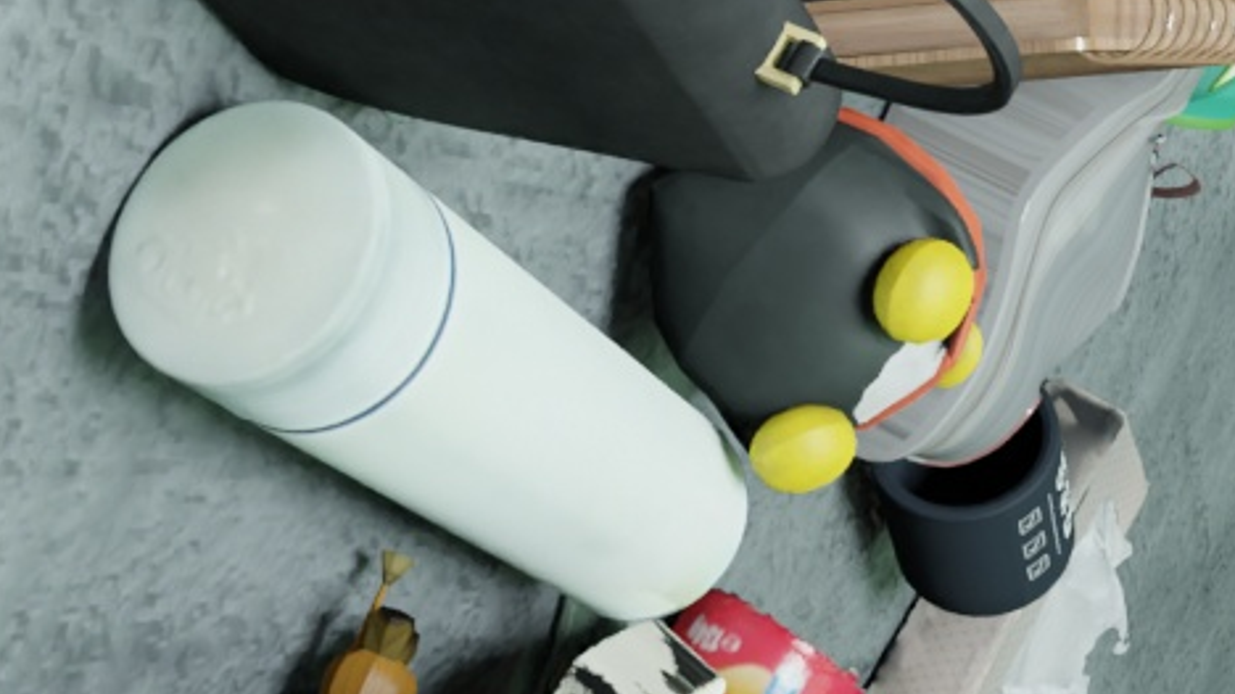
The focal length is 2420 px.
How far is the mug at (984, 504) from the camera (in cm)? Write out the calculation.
Opposite edges: (882, 528), (1066, 459)
True size across the view ≈ 7.5 cm
Size in the image = sqrt((1066 - 882)^2 + (528 - 459)^2) = 197 px
Distance = focal length * true size / size in the image = 2420 * 7.5 / 197 = 92.1 cm
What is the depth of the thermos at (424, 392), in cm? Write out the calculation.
Opposite edges: (135, 180), (745, 533)
True size across the view ≈ 17.7 cm
Size in the image = sqrt((745 - 135)^2 + (533 - 180)^2) = 705 px
Distance = focal length * true size / size in the image = 2420 * 17.7 / 705 = 60.8 cm
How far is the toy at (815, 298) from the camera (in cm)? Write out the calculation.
Opposite edges: (648, 277), (983, 277)
True size across the view ≈ 9.9 cm
Size in the image = 983 - 648 = 335 px
Distance = focal length * true size / size in the image = 2420 * 9.9 / 335 = 71.5 cm
